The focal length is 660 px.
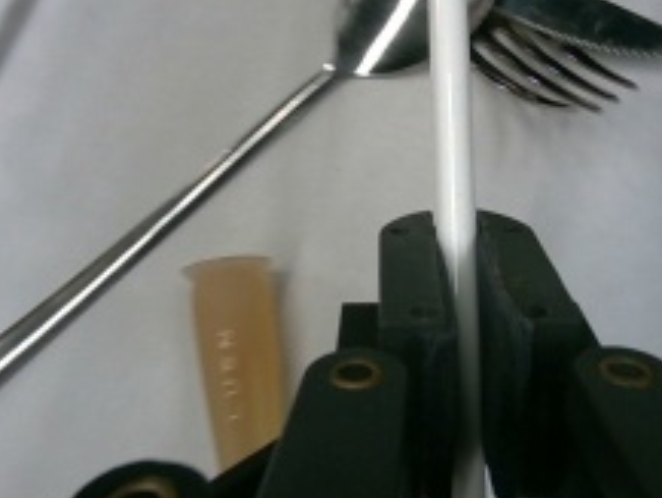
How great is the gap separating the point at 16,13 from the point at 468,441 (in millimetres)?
181

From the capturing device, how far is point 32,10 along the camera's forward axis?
0.651 feet

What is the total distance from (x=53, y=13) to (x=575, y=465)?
18.8 centimetres

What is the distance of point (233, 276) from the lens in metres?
0.154

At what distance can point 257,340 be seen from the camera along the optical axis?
153 mm

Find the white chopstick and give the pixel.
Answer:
(446, 84)

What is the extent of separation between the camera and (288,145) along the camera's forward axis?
17.6 centimetres

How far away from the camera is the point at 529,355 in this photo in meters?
0.075

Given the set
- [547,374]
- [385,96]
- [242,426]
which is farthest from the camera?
[385,96]

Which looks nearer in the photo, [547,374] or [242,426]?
[547,374]

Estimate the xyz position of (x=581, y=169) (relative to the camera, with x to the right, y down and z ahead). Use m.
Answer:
(0.063, -0.020, 0.161)

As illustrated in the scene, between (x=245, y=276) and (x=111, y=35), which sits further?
(x=111, y=35)

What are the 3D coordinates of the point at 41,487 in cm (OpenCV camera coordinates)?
(-6.8, 5.6, 16.7)

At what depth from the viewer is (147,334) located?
17.1cm

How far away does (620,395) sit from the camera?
65 mm

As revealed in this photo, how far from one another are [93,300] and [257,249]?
0.044 meters

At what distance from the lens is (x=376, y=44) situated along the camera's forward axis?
170 millimetres

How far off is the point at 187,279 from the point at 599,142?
0.362 feet
